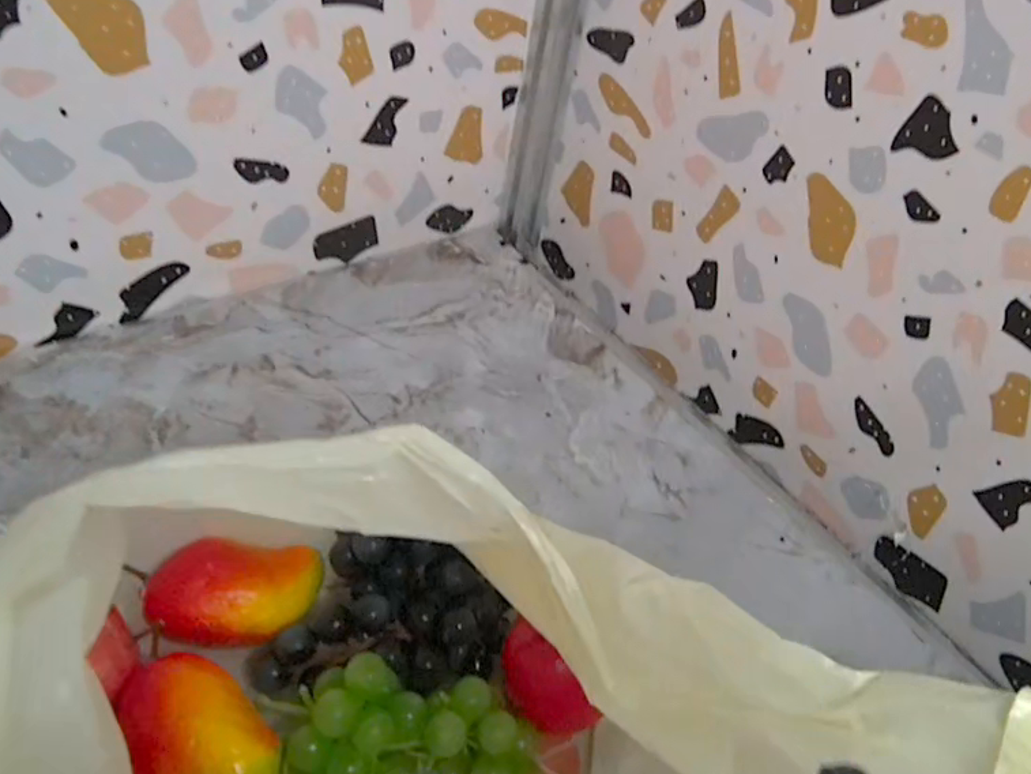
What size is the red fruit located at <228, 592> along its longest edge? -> 81 millimetres.
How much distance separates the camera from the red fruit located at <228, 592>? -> 451 millimetres.
